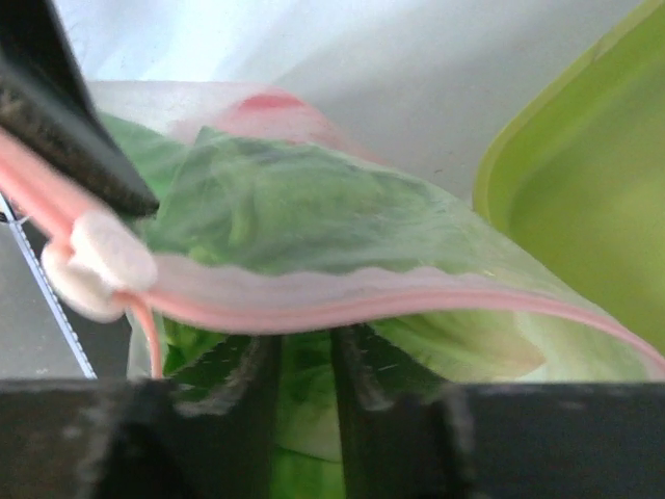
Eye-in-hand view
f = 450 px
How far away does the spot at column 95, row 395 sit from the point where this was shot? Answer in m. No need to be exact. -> 0.04 m.
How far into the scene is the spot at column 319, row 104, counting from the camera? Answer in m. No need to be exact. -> 0.39 m.
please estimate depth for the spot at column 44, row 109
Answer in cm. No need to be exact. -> 8 cm.
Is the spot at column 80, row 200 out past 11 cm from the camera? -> No.
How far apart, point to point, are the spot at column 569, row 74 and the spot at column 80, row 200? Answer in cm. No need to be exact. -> 30 cm.
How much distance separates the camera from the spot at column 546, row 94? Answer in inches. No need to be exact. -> 11 in.
